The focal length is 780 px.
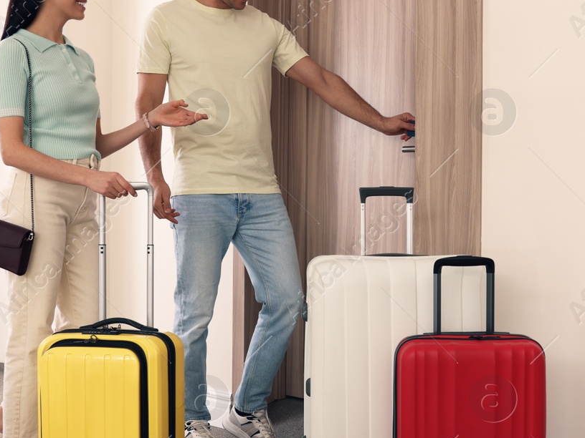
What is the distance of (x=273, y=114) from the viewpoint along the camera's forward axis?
3015mm

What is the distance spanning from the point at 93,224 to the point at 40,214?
19 cm

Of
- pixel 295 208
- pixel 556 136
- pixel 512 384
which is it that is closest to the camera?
pixel 512 384

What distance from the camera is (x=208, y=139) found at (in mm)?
2502

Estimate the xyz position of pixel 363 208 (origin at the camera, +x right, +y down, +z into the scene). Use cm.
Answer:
(19, -3, 208)

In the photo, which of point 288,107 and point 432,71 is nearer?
point 432,71

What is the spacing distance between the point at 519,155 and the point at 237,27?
3.37 ft

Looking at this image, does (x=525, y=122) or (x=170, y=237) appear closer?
(x=525, y=122)

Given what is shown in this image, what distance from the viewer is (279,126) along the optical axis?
303cm

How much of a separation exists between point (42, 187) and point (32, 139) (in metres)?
0.14

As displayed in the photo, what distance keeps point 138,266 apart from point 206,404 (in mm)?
870

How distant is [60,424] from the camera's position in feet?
6.10

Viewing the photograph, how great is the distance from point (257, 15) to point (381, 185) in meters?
0.72

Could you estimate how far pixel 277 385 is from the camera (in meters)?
3.10

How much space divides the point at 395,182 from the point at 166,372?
3.90 feet

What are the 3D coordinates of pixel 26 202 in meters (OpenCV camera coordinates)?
(-0.69, -0.04, 2.10)

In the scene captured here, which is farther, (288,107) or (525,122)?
(288,107)

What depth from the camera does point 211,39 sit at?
8.38ft

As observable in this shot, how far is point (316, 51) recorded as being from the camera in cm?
299

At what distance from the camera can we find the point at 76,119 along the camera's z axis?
7.18 feet

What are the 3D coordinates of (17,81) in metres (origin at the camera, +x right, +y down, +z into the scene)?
(-0.71, -0.35, 2.08)

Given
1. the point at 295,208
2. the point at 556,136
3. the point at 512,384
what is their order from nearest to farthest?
the point at 512,384, the point at 556,136, the point at 295,208

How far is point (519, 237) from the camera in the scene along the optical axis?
7.00ft
